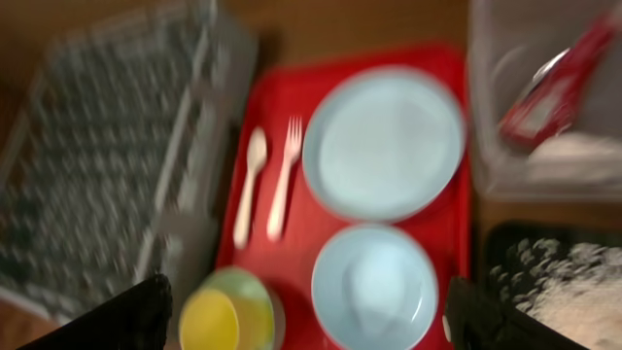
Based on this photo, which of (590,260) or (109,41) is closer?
(590,260)

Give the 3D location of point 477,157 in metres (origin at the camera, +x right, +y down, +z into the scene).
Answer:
(0.177, -0.016, 0.327)

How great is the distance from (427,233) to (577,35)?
9.99 inches

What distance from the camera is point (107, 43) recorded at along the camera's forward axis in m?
0.614

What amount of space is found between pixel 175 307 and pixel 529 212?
41.7 cm

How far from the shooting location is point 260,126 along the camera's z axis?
1.575 ft

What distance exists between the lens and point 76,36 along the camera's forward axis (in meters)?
0.724

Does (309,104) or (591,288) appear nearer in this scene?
(591,288)

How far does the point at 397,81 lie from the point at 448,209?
16.5 cm

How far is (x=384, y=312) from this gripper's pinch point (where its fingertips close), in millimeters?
269

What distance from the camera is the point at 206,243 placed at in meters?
0.442

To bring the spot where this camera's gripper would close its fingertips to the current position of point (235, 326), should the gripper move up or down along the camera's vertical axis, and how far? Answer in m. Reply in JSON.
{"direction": "down", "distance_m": 0.121}

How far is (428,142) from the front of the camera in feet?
1.178

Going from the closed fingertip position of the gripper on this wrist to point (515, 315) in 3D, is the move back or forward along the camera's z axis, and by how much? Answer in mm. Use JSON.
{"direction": "back", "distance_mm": 27}

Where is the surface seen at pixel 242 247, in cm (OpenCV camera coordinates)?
(-9.0, 10.1, 43.1)

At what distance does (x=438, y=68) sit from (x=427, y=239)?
20.5cm

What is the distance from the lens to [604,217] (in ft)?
0.903

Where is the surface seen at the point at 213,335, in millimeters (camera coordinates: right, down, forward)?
(-98, 168, 325)

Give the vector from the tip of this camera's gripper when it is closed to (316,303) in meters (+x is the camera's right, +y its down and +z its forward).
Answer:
(0.008, 0.095, 0.219)

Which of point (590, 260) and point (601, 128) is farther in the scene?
point (601, 128)

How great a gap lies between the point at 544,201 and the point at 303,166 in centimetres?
25.6

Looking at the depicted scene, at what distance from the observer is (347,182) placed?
0.390 meters

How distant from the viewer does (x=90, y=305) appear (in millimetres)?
470

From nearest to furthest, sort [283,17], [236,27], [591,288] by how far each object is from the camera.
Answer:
[591,288] < [236,27] < [283,17]

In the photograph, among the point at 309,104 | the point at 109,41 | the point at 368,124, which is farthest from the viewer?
the point at 109,41

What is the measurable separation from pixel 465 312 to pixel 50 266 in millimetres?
741

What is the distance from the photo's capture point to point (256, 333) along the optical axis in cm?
32.0
